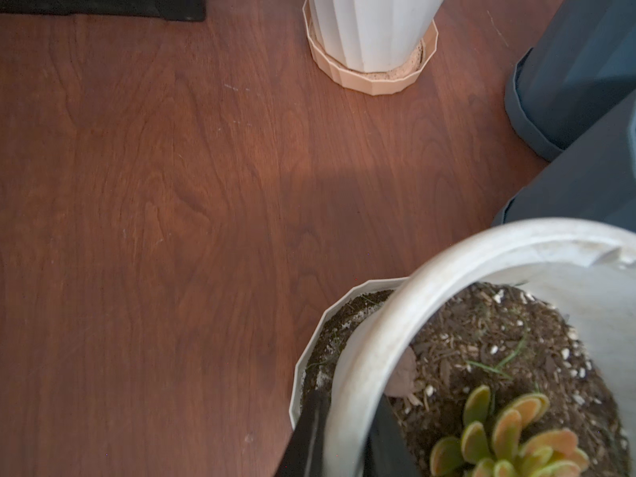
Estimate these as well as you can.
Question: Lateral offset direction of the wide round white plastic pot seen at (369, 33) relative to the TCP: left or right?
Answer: right

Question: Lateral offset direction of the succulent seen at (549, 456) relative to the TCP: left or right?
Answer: right

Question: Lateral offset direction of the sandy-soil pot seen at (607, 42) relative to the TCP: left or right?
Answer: right

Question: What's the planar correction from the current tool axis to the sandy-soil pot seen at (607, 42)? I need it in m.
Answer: The gripper should go 0.170 m right and 0.121 m up.

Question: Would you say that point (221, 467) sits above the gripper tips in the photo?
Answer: No.

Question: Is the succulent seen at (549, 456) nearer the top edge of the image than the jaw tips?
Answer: No.

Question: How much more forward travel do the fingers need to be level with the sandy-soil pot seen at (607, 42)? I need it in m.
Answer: 0.149 m.

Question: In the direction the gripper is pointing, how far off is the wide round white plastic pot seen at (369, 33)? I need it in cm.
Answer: Estimated 20.0 cm.

